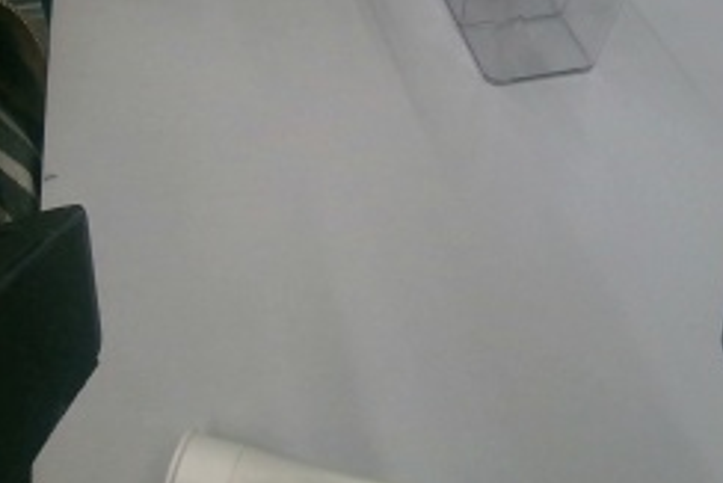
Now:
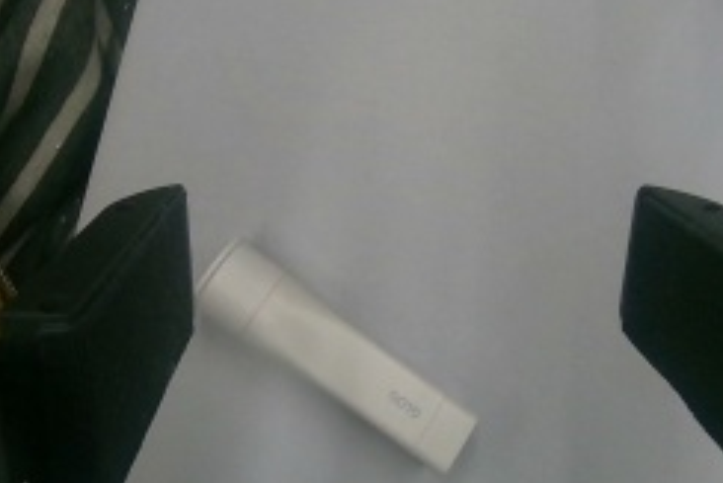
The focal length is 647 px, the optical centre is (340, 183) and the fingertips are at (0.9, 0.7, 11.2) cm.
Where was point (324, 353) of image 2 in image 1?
out of view
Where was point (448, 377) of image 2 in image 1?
out of view
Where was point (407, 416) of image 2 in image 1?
out of view
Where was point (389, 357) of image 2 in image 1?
[370, 482]
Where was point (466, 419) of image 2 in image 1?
out of view
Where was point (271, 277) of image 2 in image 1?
[231, 453]
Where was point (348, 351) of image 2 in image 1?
out of view
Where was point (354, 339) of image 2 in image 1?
[331, 479]
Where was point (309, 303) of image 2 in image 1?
[276, 463]
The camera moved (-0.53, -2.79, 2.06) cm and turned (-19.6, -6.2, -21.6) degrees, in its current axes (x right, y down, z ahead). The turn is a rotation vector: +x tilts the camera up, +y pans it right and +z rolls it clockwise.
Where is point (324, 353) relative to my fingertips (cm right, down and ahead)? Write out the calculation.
Match in image 1: out of view, so can't triangulate
Estimated depth ≈ 18.2 cm
Right of the camera = (x − centre x) × depth ÷ focal length = (324 − 340) × 18.2 ÷ 647 = -0.5 cm
Down from the camera = (y − centre y) × depth ÷ focal length = (353 − 183) × 18.2 ÷ 647 = 4.8 cm
Offset = (right, down, depth) − fingertips = (-0.5, 4.8, 18.2) − (0.9, 0.7, 11.2) = (-1.4, 4.1, 7.0) cm
Between the fingers? no
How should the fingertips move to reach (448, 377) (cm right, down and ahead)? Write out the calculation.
Match in image 1: out of view, so can't triangulate
Estimated depth ≈ 20.5 cm
Right of the camera = (x − centre x) × depth ÷ focal length = (448 − 340) × 20.5 ÷ 647 = 3.4 cm
Down from the camera = (y − centre y) × depth ÷ focal length = (377 − 183) × 20.5 ÷ 647 = 6.1 cm
Offset = (right, down, depth) − fingertips = (3.4, 6.1, 20.5) − (0.9, 0.7, 11.2) = (2.5, 5.4, 9.3) cm
Between the fingers? no
